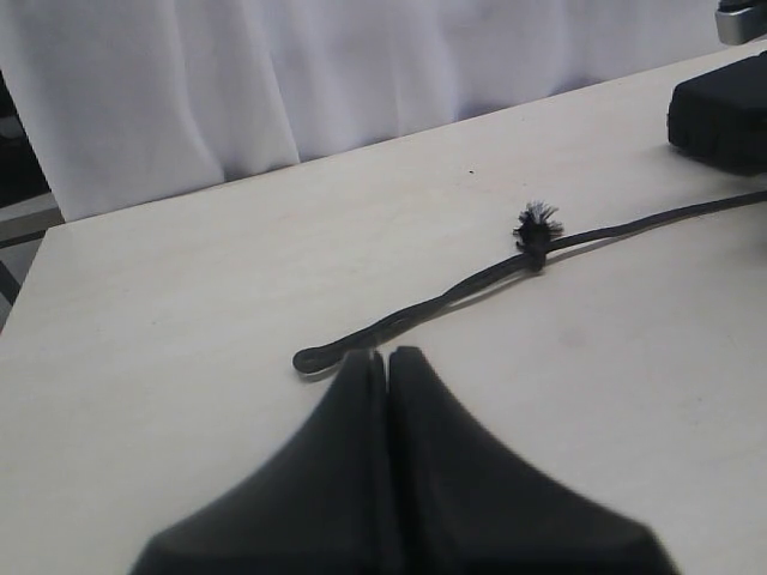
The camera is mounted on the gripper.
Query: How far sideways must you move the gripper to be aligned with the knot seen at column 536, row 229?
A: 11.7 cm to the left B: 11.7 cm to the right
Result: B: 11.7 cm to the right
Query: Would the hand remain short of the knot seen at column 536, row 229 following a 20 cm forward move along its axis?
A: No B: Yes
Result: B: Yes
